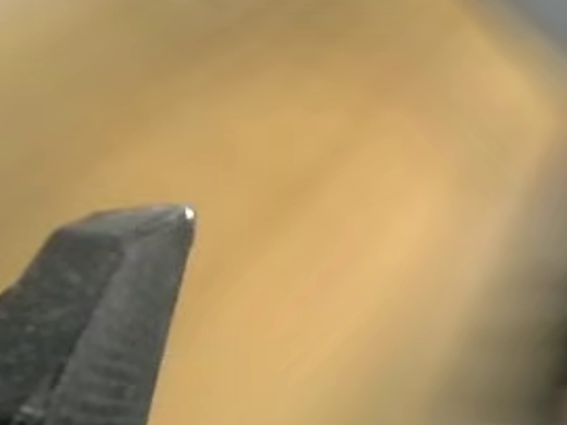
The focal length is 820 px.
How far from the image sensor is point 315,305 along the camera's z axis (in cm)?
35.9

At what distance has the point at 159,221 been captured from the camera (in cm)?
9.1

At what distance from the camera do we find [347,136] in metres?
0.43

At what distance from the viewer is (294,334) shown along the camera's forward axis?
0.34m

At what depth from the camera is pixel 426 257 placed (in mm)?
410

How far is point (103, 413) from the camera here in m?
0.07

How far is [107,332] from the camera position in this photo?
2.91 inches
